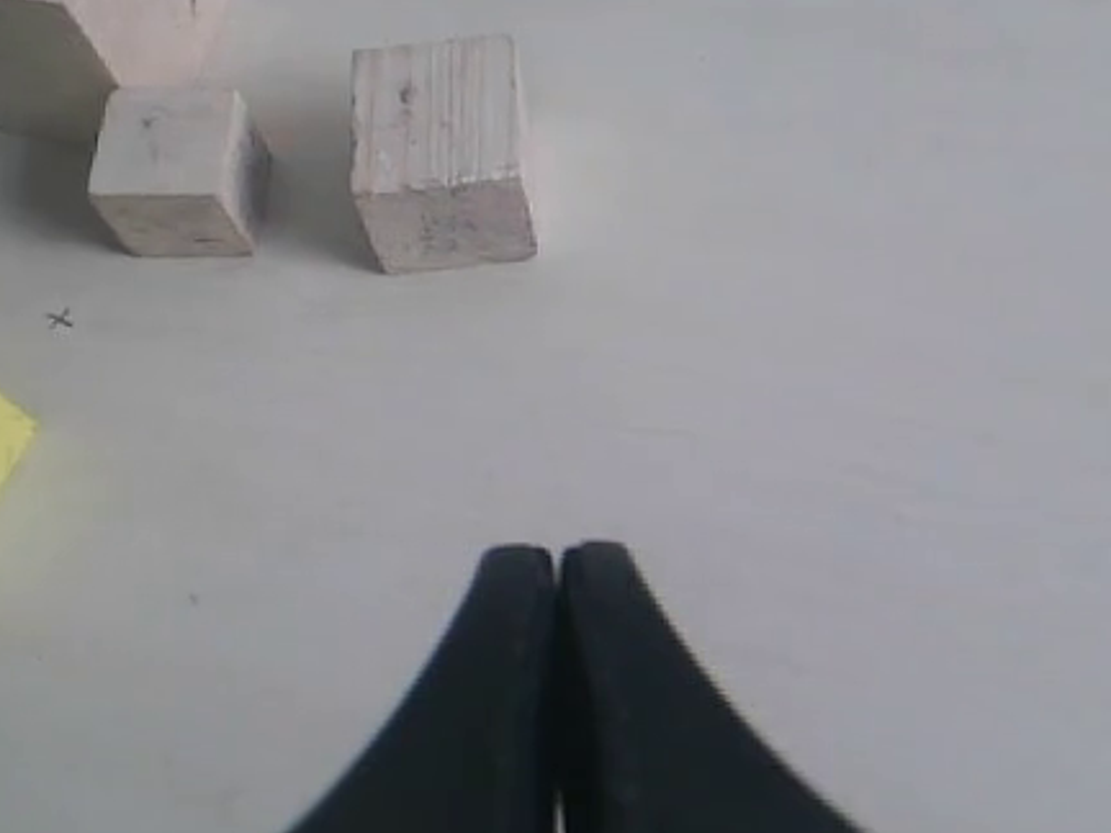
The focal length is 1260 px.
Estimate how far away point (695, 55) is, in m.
0.422
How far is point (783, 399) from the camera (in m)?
0.364
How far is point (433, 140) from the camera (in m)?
0.360
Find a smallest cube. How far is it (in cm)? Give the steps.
Position in the image: (176, 183)
Opposite edges: (91, 172), (266, 172)
Size in pixels = 266 − 91 = 175 px
Real size ≈ 5.3 cm
Distance from the camera = focal length × real size / size in pixels = 1260 × 5.3 / 175 = 38.2 cm
